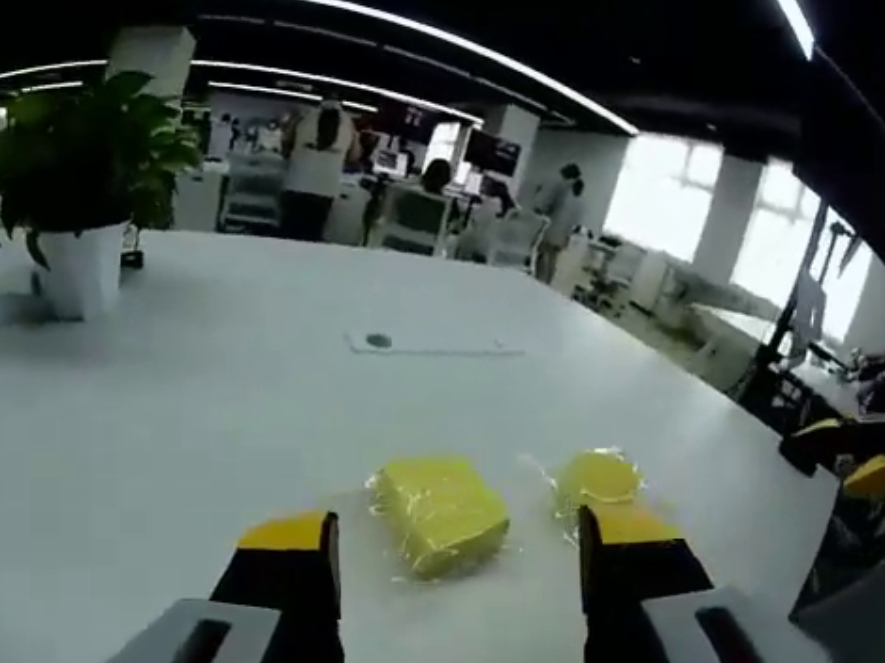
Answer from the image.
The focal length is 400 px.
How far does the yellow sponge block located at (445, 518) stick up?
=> 4.0 cm
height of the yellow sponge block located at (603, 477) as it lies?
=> 4.1 cm
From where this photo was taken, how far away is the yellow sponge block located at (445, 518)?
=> 25.2 cm
